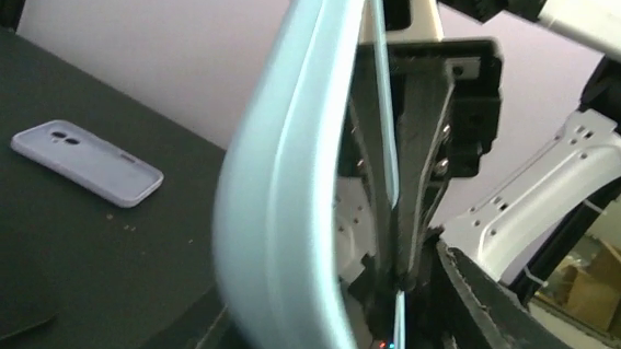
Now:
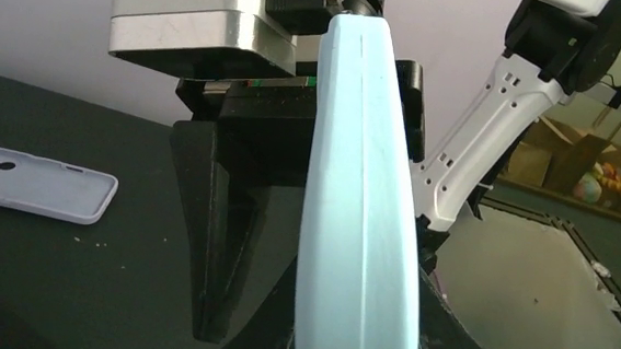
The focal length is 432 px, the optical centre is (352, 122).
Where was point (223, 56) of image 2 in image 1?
moved
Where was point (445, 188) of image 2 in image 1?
[493, 233]
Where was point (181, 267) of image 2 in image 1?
[198, 269]
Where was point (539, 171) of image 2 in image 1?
[604, 310]
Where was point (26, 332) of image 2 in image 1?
[36, 280]
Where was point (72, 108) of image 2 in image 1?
[143, 113]
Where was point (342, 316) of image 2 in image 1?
moved
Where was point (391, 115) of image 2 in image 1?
moved
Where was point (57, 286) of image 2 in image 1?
[78, 250]
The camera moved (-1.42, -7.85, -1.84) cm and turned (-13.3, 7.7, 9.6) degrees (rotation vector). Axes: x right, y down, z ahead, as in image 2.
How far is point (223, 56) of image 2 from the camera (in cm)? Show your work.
In image 1: it moved, so can't triangulate
Estimated depth ≈ 11.5 cm
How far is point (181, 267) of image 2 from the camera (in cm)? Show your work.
In image 1: (198, 269)
Lens distortion: small
Corrected for the turn = (198, 269) rotated by (13.3, -7.7, -9.6) degrees = (159, 197)
Disparity in y = 197 - 267 = -70 px
Pixels from centre = 197 - 122 = 75 px
Depth = (focal length * move down - pixels from centre * move ahead) / disparity = (432 * (-7.85) - 75 * (-1.84)) / (-70) = (-3391.2 - (-138)) / (-70) = -3253.2 / (-70) = 46.5 cm
